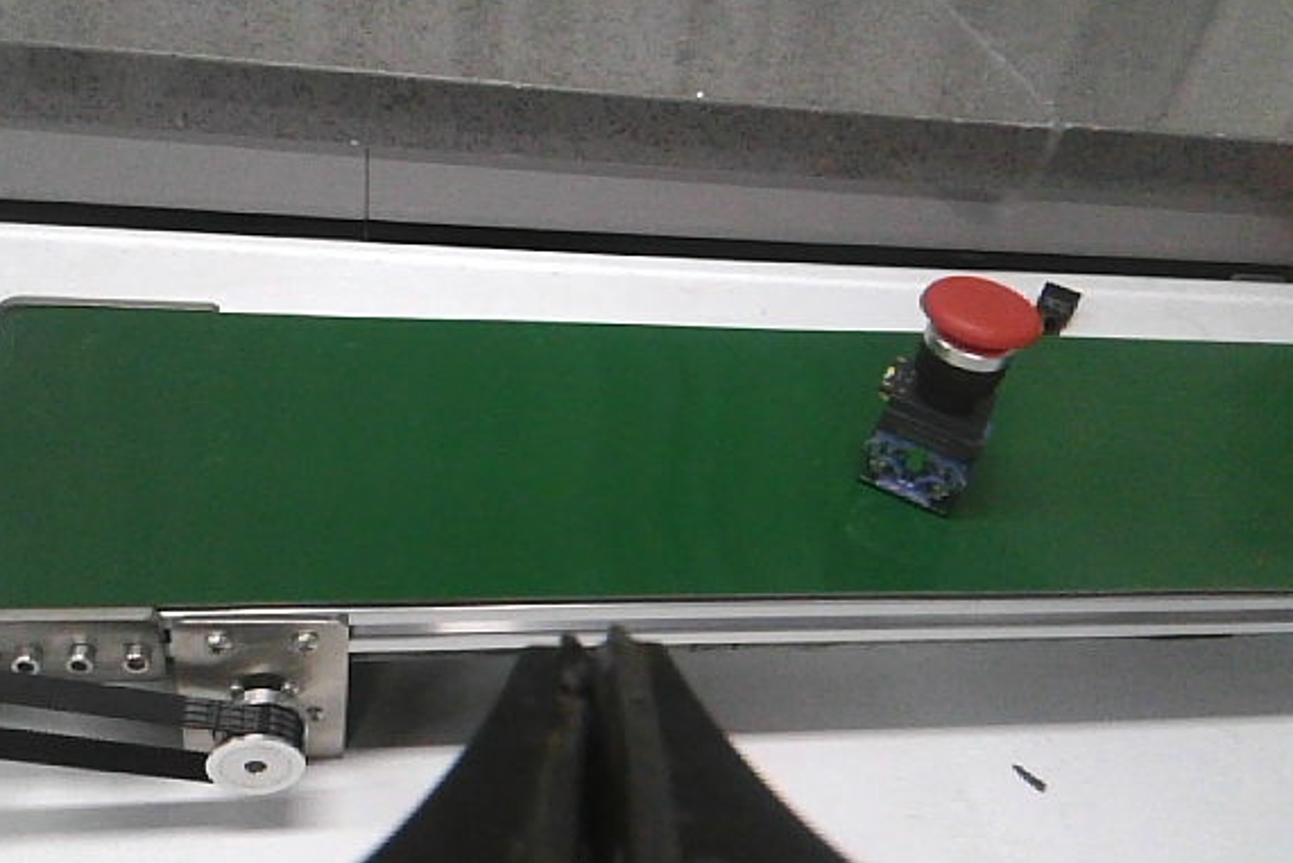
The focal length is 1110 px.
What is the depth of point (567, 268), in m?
0.627
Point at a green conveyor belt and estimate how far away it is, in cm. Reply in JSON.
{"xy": [139, 456], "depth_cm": 36.6}
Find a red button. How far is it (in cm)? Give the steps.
Position in the image: (983, 318)
Opposite edges: (927, 315), (1038, 315)
Size in pixels = 1038 - 927 = 111 px
Real size ≈ 4.0 cm
Depth = focal length * real size / size in pixels = 1110 * 4.0 / 111 = 40.0 cm
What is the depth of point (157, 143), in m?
0.569
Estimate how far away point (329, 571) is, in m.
0.339
